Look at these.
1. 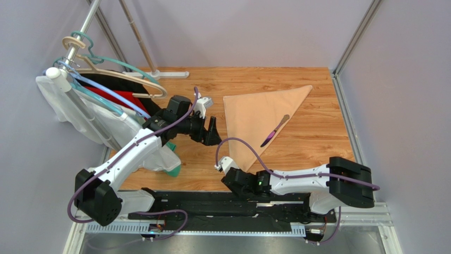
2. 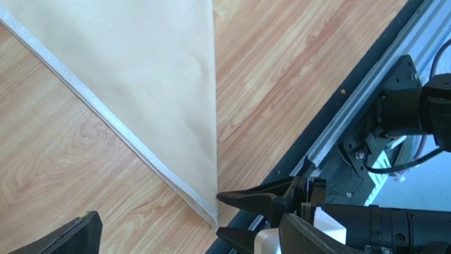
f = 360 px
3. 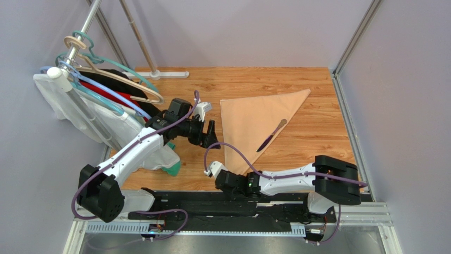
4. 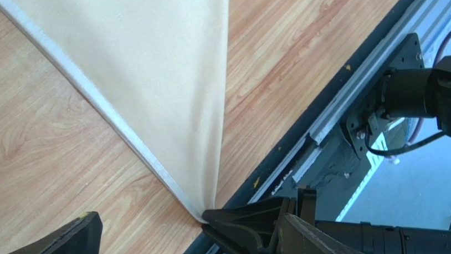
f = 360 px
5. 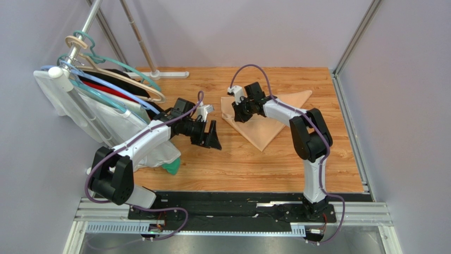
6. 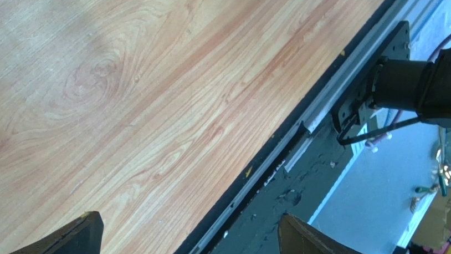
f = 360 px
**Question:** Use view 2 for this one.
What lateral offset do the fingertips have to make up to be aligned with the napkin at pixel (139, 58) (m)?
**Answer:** left by 0.047m

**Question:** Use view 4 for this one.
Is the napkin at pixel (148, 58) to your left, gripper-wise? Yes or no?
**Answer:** yes

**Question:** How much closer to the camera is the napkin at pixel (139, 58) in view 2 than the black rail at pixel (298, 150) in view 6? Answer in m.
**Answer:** 0.094m

